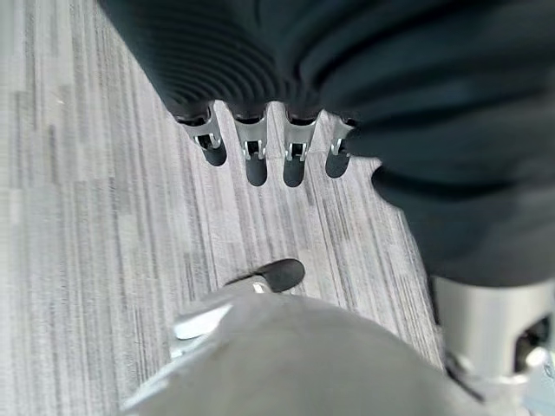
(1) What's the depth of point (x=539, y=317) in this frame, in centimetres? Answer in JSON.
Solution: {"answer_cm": 6.7}
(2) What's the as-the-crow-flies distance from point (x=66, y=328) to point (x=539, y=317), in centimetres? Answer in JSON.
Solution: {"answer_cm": 67.2}
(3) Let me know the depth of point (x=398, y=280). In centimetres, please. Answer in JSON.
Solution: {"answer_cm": 61.1}
